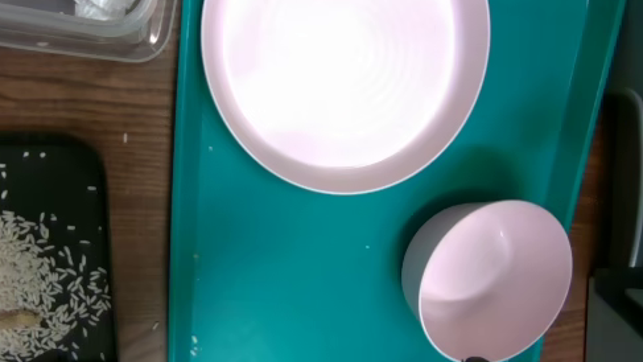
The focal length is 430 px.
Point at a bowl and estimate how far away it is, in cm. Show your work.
Position in the image: (486, 259)
Opposite edges: (403, 282), (569, 282)
Span in the image = 569 − 403 = 166 px
Actual span ≈ 11.9 cm
Depth = focal length × actual span ÷ span in the image = 430 × 11.9 ÷ 166 = 30.8 cm
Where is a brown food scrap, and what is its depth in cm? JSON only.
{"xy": [17, 319], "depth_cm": 27.7}
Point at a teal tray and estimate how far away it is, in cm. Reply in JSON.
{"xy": [316, 352], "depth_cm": 32.9}
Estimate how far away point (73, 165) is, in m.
0.265
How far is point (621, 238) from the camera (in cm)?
33.9
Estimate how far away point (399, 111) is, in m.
0.292
